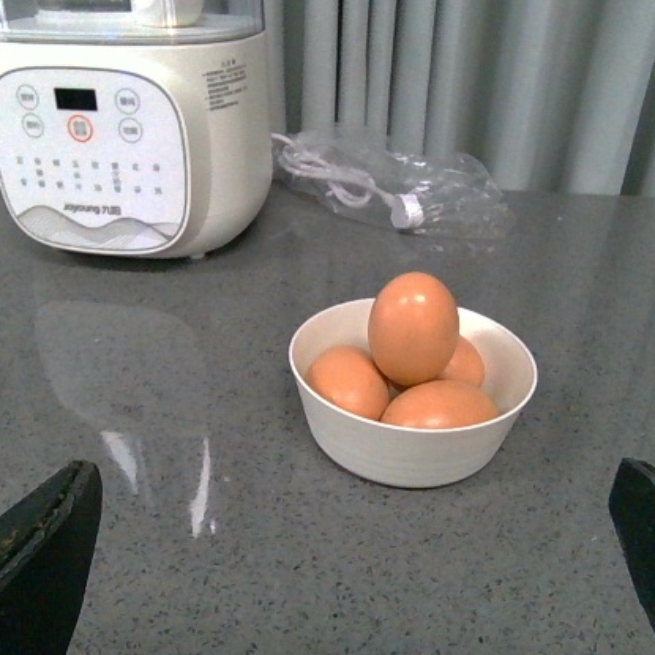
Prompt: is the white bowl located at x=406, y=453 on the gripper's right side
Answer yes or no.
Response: Yes

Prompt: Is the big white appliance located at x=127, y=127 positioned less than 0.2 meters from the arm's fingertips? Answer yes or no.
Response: No

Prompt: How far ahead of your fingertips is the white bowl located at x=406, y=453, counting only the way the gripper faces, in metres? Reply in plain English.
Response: The white bowl located at x=406, y=453 is 0.13 meters ahead.

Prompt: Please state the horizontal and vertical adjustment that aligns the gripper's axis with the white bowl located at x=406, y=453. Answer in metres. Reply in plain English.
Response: It's 0.04 meters right and 0.11 meters down.

